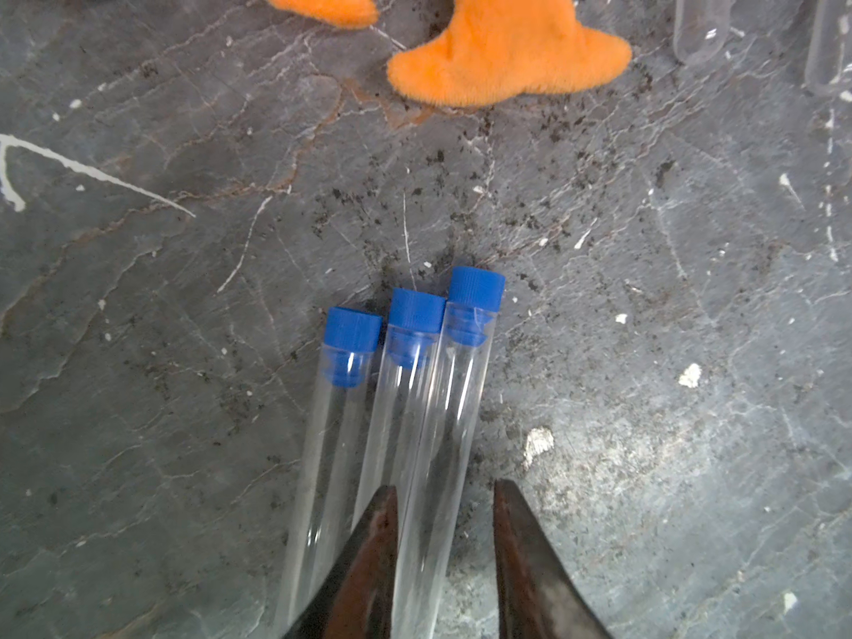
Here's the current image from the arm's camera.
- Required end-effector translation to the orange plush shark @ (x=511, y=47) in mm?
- 18 mm right, 102 mm up and 52 mm forward.
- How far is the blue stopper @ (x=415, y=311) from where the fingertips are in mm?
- About 50 mm straight-line.
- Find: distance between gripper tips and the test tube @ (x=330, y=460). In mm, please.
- The gap is 40 mm.
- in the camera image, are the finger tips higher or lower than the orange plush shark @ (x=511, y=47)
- The finger tips are lower in the camera image.
